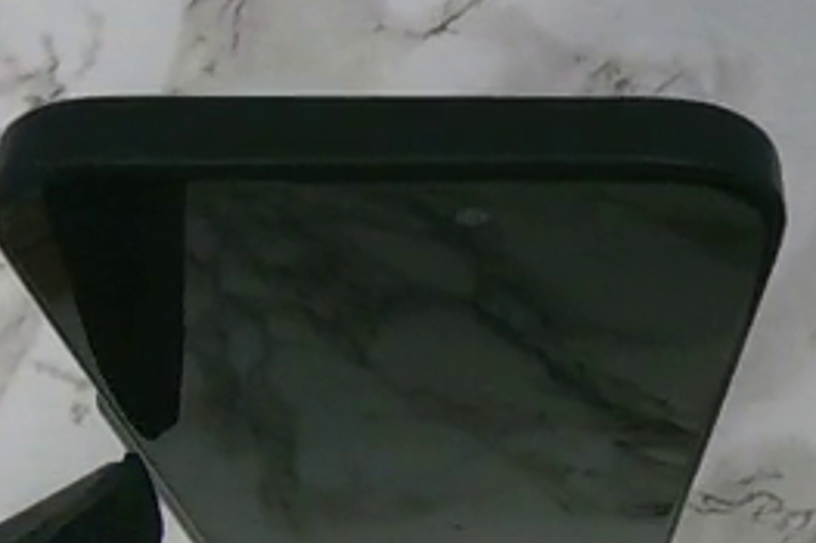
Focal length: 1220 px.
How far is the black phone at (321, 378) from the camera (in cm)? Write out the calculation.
Actual size ≈ 6.9 cm
Opposite edges: (90, 377), (726, 381)
Size in the image = √((726 - 90)² + (381 - 377)²) = 636 px
Distance from the camera = focal length · actual size / size in the image = 1220 · 6.9 / 636 = 13.2 cm
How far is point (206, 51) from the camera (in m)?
0.264
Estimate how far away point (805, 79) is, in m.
0.270
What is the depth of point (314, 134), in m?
0.100
